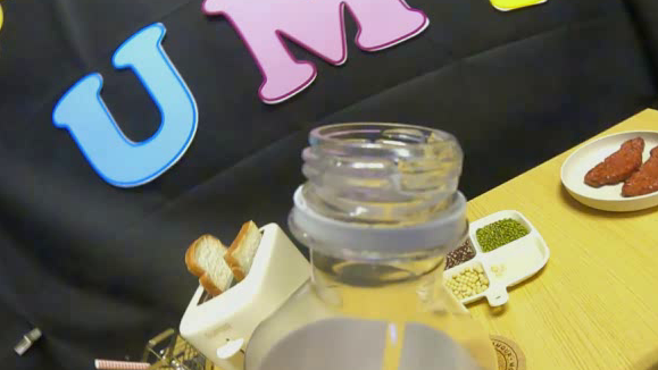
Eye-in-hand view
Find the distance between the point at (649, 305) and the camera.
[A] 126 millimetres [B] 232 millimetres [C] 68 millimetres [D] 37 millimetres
B
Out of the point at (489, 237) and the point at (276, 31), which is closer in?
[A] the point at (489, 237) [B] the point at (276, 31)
A
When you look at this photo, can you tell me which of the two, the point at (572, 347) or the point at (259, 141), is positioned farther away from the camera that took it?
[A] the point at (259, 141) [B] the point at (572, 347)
A
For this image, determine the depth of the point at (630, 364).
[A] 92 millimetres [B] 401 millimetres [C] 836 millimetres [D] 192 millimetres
D
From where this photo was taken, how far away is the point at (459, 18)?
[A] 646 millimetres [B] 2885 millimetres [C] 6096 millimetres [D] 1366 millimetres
A
